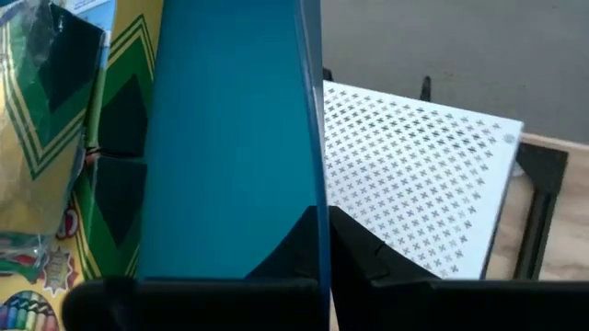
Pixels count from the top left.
how far away is the spot at pixel [248, 169] from the camera in this shot
Round it. Tell me briefly. About 13 cm from the camera.
Estimate the distance between the camera and the spot at pixel [494, 142]. Round it. Tell me briefly. Estimated at 32 cm.
Tell me how far into the scene the spot at pixel [548, 36] sits, measured from the camera. Round it. Tell me briefly. About 116 cm.
